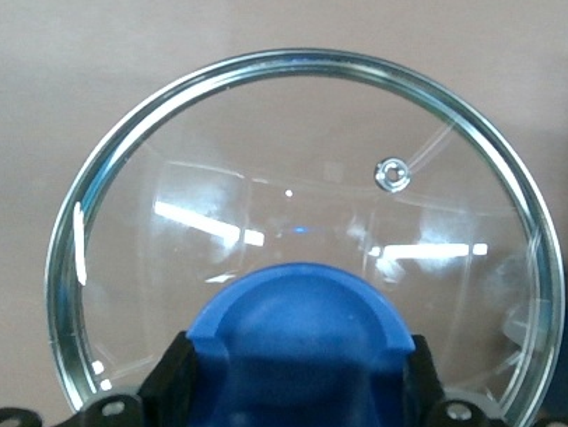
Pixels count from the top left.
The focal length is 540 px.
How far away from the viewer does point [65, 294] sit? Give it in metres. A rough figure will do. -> 0.19 m.
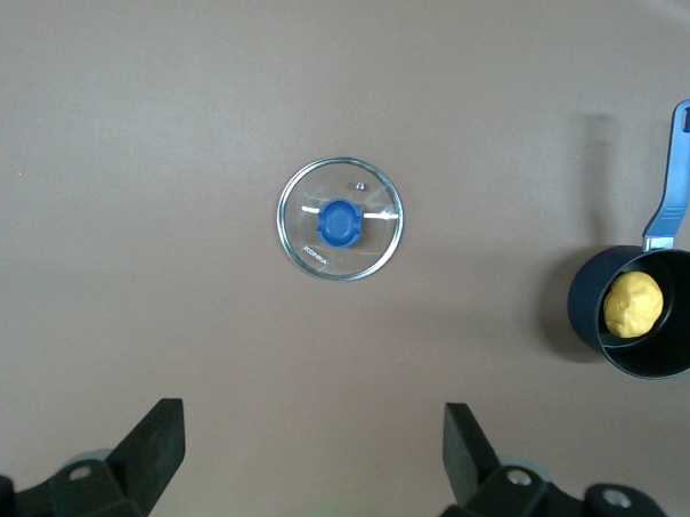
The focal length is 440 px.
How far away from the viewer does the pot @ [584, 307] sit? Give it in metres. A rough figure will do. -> 0.60 m.
